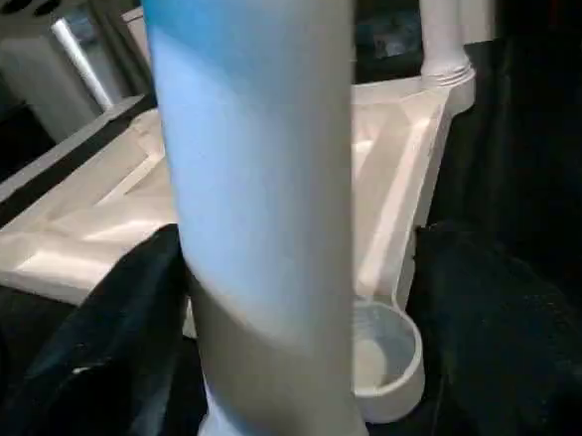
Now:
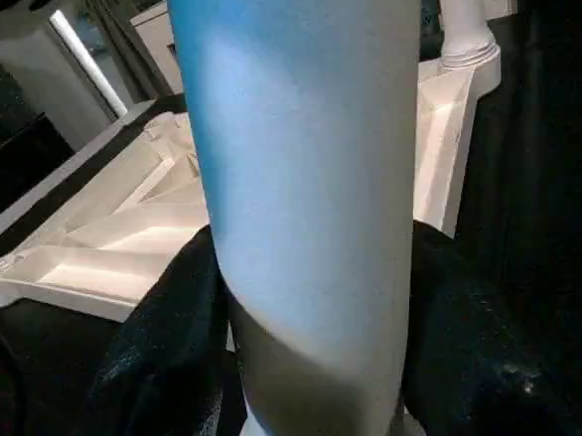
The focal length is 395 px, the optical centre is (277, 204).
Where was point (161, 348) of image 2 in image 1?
on the gripper
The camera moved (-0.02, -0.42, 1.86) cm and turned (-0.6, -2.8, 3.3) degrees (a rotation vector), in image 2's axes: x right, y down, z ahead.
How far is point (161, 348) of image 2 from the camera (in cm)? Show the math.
In image 1: it moves with the camera, so can't triangulate
Depth by eye ≈ 6.3 cm
